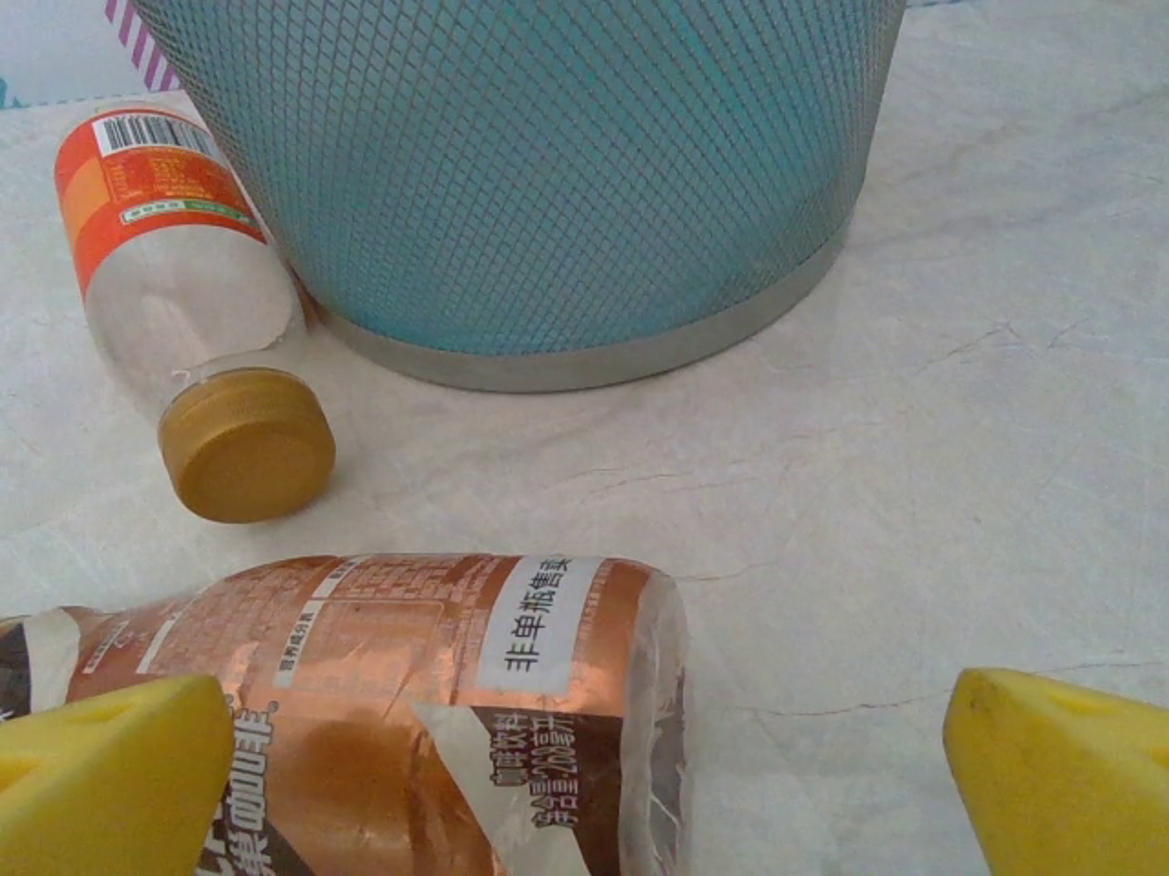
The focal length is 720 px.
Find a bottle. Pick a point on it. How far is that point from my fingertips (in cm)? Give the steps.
Where the fingertips would meet: at (587, 710), depth ≈ 9.3 cm
Bottle: at (189, 296), depth ≈ 19.8 cm
Ahead = object depth - fingertip depth = 19.8 - 9.3 = 10.5 cm
Right of the fingertips ≈ -10.9 cm
Down from the fingertips ≈ -7.5 cm
Total distance = √(ahead² + right² + down²) = √(10.5² + (-10.9)² + (-7.5)²) = 16.9 cm
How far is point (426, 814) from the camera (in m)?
0.10
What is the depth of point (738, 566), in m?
0.17
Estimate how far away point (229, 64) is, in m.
0.15
